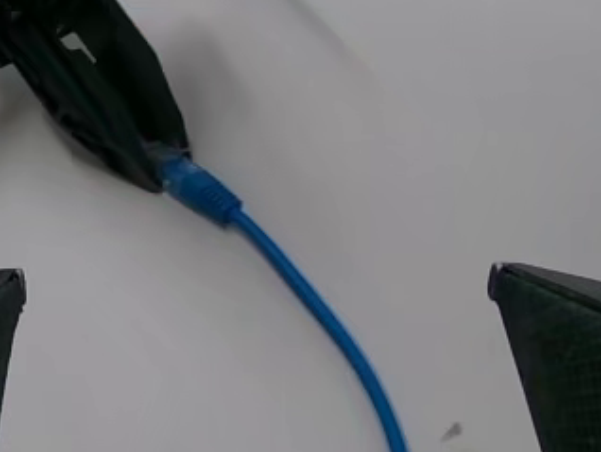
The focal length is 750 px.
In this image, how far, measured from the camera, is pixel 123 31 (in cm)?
25.1

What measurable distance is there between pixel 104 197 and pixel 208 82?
0.070 m

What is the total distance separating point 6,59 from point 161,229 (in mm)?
87

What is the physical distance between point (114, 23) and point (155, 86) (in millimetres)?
25

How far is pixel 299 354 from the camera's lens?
214 mm

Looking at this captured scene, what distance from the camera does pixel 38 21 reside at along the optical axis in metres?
0.233

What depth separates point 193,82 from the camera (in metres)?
0.294

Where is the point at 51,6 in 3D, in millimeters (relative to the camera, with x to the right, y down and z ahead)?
(-81, -72, 237)

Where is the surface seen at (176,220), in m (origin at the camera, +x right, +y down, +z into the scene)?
(-0.041, -0.001, 0.245)

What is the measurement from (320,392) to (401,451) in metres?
0.026

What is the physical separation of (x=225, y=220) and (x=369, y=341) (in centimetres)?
6.1

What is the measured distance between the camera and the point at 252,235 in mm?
239

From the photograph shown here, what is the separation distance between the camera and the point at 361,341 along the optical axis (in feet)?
0.713

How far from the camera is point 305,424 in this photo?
0.200 metres

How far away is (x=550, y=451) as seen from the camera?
0.093 m

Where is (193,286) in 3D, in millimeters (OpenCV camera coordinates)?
(-32, 19, 227)

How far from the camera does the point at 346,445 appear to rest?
19.7cm
